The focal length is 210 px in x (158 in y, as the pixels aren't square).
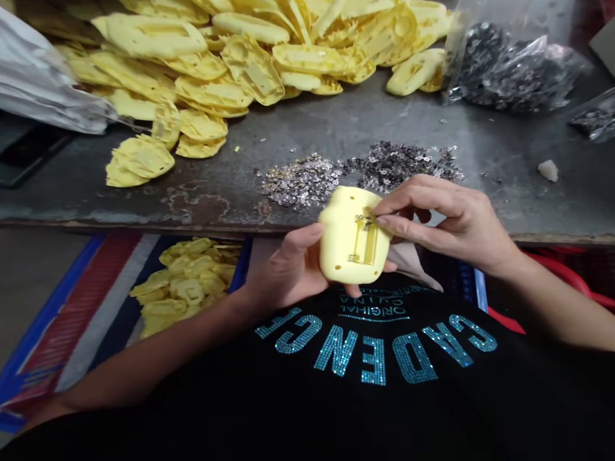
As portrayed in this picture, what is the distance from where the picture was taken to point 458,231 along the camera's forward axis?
133mm

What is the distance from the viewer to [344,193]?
0.18 m

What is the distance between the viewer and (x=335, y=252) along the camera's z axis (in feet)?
0.54

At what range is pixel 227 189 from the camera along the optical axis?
0.38m

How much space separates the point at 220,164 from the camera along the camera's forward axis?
40.3 centimetres

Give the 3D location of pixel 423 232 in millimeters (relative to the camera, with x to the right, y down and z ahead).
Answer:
(92, 2, 149)

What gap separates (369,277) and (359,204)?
0.275 feet

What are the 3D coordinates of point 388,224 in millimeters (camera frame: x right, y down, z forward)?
(67, -7, 163)

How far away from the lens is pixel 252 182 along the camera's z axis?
0.37 meters

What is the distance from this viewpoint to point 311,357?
144 millimetres

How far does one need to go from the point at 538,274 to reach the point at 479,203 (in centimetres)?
11.0

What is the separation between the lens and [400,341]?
0.15 metres

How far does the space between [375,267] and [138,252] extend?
3.350ft

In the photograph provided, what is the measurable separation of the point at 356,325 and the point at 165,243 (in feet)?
3.29

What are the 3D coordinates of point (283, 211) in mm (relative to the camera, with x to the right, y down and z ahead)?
(-33, -38, 336)

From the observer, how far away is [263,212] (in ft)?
1.14
